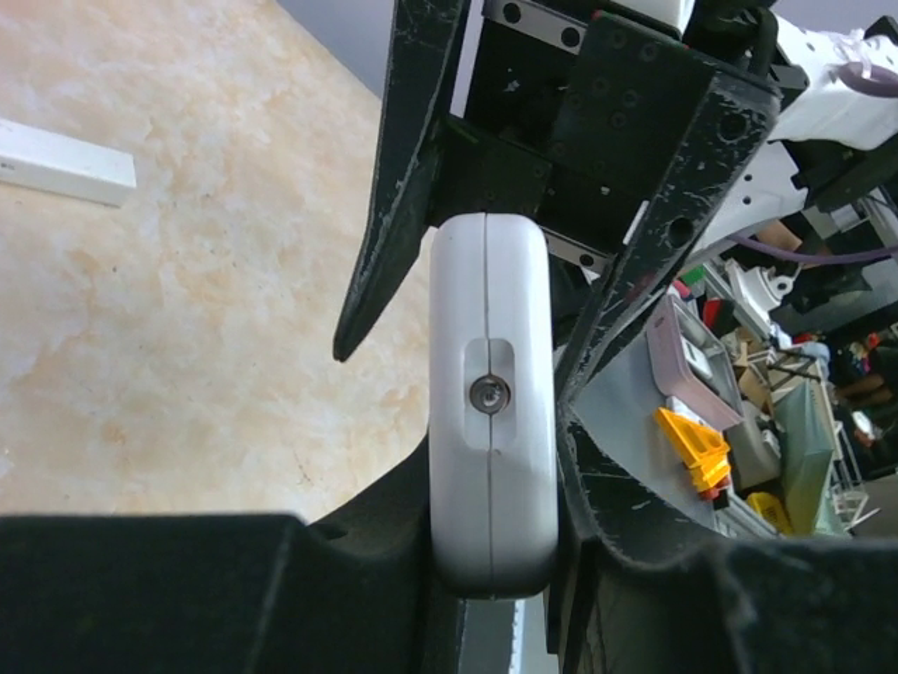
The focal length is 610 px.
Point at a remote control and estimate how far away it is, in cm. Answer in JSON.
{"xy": [493, 407], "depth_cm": 8.0}
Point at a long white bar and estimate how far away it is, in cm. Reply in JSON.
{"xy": [18, 148], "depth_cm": 34.8}
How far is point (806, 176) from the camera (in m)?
0.50
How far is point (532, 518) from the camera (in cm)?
7.8
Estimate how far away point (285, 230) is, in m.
0.51
